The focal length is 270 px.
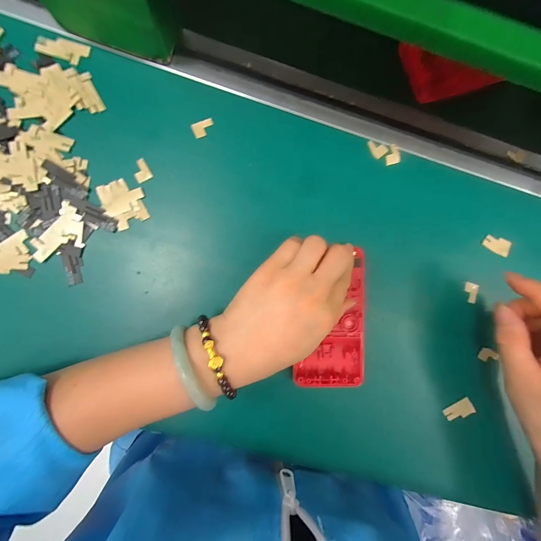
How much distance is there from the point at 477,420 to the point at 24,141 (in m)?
0.464

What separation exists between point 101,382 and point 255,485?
0.140 meters

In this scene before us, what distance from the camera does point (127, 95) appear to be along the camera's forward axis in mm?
228

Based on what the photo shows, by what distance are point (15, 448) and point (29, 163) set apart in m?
0.204

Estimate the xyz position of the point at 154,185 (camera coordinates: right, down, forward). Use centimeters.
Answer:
(-10.1, -7.4, 23.3)

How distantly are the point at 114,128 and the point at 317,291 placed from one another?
0.215 meters

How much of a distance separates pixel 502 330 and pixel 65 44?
426mm

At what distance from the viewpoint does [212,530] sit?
0.170m

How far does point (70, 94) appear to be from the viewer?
0.222 m

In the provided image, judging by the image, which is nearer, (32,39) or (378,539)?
(378,539)

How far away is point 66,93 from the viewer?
22.1cm

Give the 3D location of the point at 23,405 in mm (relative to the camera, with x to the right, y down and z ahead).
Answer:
(-152, 83, 165)

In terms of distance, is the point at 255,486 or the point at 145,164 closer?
the point at 255,486

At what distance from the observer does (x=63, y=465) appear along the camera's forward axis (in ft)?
0.554

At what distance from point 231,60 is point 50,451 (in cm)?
32.1

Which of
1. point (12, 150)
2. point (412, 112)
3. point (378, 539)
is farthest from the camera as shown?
point (412, 112)

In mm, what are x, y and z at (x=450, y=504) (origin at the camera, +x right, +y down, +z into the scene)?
(268, 349, 400)

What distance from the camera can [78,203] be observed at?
0.732 ft

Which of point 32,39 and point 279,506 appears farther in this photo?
point 32,39

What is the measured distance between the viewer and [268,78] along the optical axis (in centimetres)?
24.3

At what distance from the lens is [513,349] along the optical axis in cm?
20.6

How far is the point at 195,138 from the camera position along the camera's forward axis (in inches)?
9.29

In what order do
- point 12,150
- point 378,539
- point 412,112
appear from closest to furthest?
1. point 378,539
2. point 12,150
3. point 412,112
